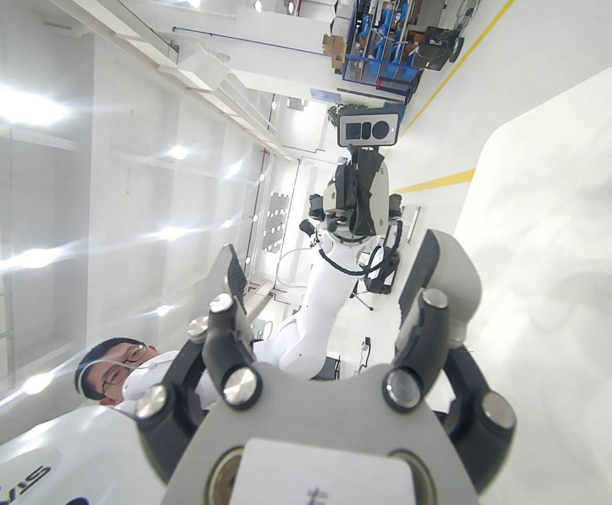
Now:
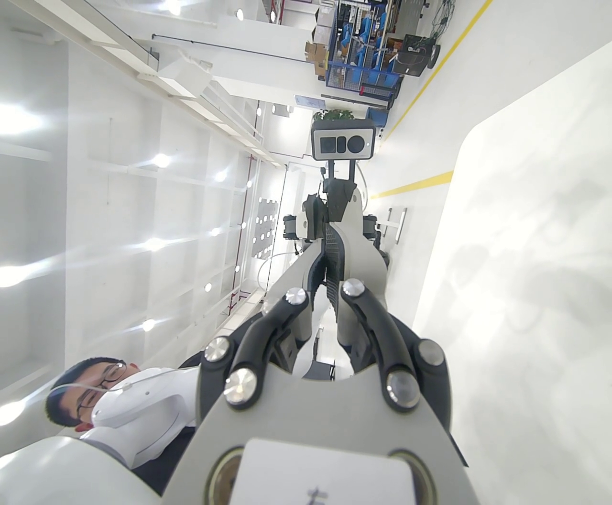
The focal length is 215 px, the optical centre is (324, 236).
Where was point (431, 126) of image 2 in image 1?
[450, 122]
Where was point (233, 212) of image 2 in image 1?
[245, 204]
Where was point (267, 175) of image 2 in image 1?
[279, 169]
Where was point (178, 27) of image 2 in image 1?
[197, 19]
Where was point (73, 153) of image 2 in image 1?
[97, 143]
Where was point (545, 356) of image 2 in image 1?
[568, 355]
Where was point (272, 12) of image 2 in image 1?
[290, 3]
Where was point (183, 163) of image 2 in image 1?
[199, 156]
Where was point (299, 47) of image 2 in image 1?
[317, 39]
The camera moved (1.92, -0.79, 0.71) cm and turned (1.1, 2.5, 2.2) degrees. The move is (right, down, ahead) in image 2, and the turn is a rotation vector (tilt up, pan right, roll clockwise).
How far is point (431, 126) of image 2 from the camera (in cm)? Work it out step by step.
In image 1: (450, 122)
Lens distortion: small
Corrected for the turn = (450, 122) rotated by (-1.1, -2.5, -2.2) degrees = (432, 125)
Parallax in x = 432 - 431 = 1 px, too small to triangulate
Depth by eye: about 249.0 cm
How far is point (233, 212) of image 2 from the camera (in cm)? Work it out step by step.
In image 1: (245, 204)
Lens distortion: small
Corrected for the turn = (245, 204) rotated by (-1.1, -2.5, -2.2) degrees = (233, 211)
Parallax in y = 211 - 212 = -1 px, too small to triangulate
Depth by eye: about 750.4 cm
